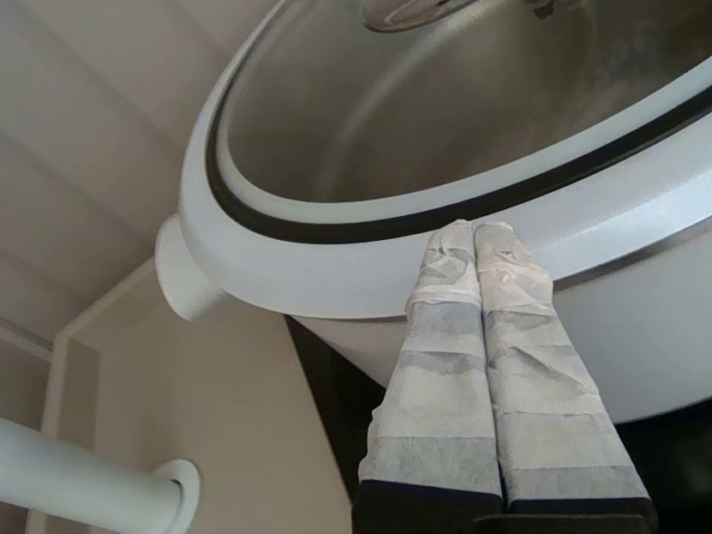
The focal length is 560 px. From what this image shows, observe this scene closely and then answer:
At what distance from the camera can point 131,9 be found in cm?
40.0

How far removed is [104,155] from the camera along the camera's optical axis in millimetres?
453

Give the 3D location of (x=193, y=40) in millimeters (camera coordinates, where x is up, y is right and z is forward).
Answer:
(168, -119, 432)

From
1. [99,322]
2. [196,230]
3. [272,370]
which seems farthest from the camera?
[99,322]

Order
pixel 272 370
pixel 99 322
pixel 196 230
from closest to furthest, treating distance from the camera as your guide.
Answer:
pixel 196 230 < pixel 272 370 < pixel 99 322

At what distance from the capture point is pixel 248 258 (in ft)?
0.650

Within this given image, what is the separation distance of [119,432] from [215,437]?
95mm

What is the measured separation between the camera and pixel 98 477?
0.297 metres

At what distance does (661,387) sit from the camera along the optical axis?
0.588 ft

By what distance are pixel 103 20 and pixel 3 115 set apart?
0.312ft

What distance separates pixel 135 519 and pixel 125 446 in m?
0.083

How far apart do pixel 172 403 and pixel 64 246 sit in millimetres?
192

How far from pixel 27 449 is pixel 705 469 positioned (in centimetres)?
29.3

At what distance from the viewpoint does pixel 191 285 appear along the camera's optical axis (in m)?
0.272

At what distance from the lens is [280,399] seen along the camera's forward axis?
1.061 ft

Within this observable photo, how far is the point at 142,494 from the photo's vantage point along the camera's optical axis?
0.309m

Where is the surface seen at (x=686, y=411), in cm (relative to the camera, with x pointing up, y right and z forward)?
(-5.4, 12.3, 19.3)

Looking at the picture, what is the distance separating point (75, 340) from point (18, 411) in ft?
0.226

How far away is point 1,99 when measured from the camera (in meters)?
0.406

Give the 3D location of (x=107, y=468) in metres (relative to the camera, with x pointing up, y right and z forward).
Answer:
(-0.105, -0.127, 0.304)

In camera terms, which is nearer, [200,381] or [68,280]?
[200,381]

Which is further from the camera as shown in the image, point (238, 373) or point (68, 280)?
point (68, 280)

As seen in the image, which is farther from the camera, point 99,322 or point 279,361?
point 99,322
